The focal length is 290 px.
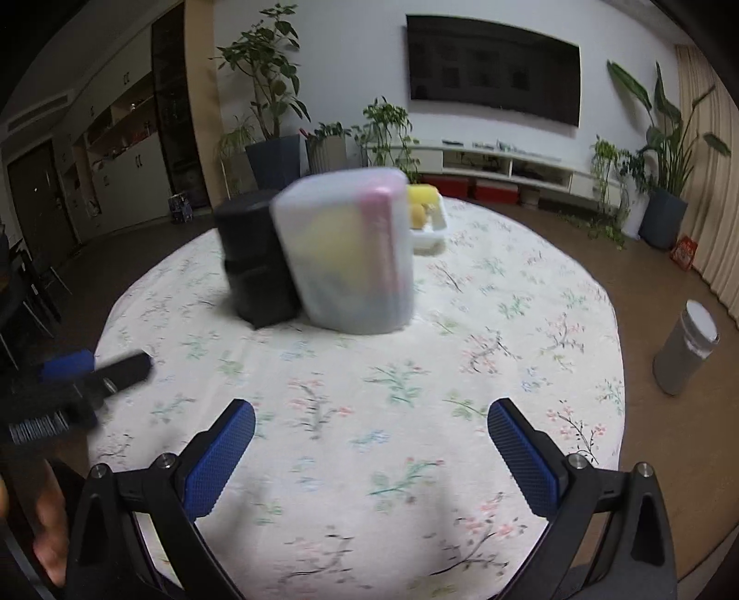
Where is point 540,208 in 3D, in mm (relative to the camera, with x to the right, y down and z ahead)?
(1330, -874, 1799)

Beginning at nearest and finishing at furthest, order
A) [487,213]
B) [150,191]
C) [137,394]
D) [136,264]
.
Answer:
[137,394]
[487,213]
[136,264]
[150,191]

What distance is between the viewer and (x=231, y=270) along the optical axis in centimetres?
24.1

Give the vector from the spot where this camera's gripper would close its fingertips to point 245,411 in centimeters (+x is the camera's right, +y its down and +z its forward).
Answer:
(-5.1, -0.1, -2.9)

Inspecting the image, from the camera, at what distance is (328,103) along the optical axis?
1643 millimetres

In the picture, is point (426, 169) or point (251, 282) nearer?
point (251, 282)

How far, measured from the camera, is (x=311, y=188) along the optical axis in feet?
0.705

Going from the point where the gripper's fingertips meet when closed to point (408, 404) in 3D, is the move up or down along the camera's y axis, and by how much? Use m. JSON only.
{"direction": "down", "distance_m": 0.024}

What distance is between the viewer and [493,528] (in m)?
0.122

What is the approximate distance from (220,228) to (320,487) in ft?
0.730

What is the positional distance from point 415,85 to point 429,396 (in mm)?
2195

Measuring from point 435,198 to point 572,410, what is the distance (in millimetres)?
360

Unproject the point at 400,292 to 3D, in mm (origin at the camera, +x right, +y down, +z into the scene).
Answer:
(24, -23, 229)

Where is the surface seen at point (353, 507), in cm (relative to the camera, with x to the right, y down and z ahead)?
(-1.0, 11.1, 14.3)

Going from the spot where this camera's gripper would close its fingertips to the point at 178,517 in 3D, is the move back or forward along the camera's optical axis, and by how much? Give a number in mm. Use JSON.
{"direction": "back", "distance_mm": 87}

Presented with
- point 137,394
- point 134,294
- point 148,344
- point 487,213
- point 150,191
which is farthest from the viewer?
point 150,191

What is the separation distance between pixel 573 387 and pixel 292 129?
7.581 ft

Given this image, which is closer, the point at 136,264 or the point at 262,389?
the point at 262,389

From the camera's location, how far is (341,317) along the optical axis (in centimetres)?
24.1

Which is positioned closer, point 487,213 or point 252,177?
point 487,213

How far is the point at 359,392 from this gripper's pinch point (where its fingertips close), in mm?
81

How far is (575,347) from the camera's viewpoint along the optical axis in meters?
0.221

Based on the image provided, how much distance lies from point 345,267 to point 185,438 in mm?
187

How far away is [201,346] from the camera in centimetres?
25.2

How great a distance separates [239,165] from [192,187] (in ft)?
1.744

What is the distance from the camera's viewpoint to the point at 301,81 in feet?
5.021

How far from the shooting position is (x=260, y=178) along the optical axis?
1.828 m
